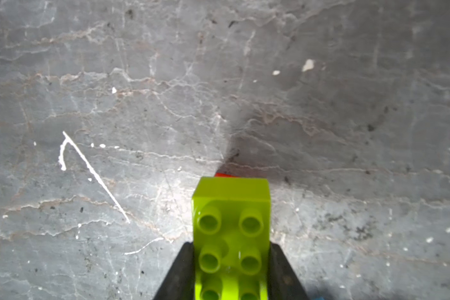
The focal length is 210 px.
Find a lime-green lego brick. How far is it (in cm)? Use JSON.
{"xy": [230, 201], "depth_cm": 8.4}
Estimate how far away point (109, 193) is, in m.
0.141
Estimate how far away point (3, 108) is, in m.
0.140
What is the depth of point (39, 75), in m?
0.132
